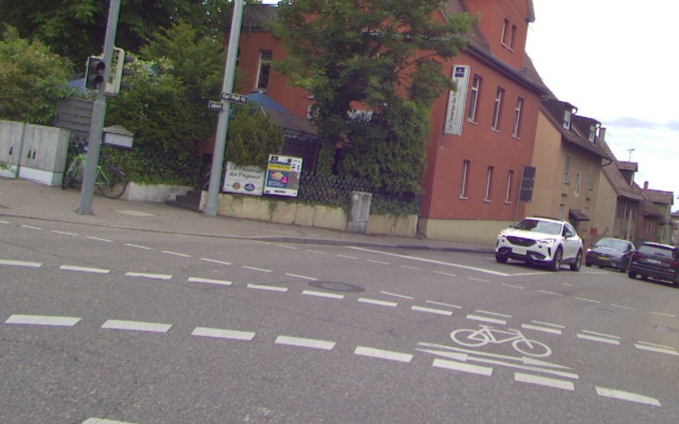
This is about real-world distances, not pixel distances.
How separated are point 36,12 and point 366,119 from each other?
1402 centimetres

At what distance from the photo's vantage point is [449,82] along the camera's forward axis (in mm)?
20122

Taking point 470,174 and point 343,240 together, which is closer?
point 343,240

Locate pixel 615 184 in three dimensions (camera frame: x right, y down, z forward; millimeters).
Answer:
(22390, -2083, 48803)

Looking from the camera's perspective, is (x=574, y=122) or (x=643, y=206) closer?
(x=574, y=122)

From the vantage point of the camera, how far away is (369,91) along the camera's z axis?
1717 centimetres

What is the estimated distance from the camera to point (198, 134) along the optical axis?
1822cm

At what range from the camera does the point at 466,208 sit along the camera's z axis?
25.7m

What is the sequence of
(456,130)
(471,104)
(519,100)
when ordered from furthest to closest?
1. (519,100)
2. (471,104)
3. (456,130)

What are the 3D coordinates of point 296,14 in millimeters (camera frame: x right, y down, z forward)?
(-1168, -5393, 18187)

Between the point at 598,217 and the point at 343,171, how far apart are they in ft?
119

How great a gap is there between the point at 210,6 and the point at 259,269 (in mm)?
23198

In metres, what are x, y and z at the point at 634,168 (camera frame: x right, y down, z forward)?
(26.97, -3.78, 54.71)

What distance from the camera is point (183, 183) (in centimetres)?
1830

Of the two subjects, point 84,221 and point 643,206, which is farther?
point 643,206

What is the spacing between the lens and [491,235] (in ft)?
92.9

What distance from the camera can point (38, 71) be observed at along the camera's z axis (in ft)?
60.1

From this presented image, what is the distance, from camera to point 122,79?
543 inches

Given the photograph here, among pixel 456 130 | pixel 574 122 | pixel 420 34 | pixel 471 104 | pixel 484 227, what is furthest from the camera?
pixel 574 122

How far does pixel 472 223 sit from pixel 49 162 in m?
15.8

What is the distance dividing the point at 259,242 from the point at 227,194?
3405mm

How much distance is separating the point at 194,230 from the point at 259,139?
156 inches

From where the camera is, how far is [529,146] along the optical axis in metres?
30.7
